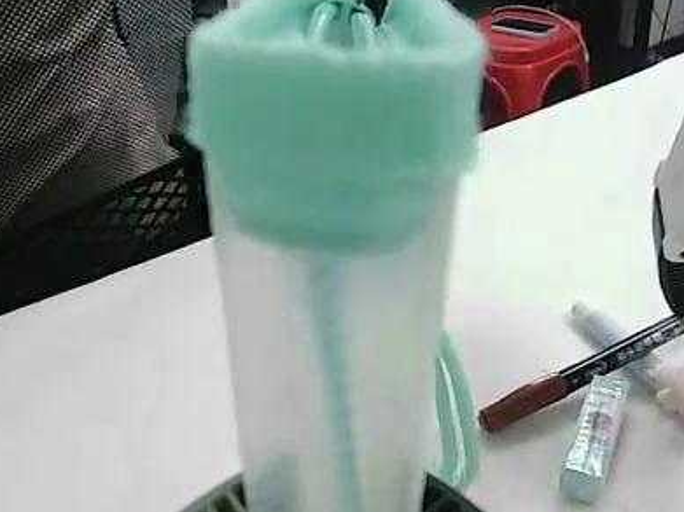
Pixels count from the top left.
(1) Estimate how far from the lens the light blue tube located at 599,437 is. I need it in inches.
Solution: 13 in.
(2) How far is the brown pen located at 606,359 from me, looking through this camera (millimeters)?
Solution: 363 mm.
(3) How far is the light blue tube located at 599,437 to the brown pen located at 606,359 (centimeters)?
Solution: 5 cm.
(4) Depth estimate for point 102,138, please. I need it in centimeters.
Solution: 71 cm.
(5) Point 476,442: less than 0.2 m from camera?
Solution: No.
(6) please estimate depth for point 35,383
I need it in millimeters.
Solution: 432 mm.
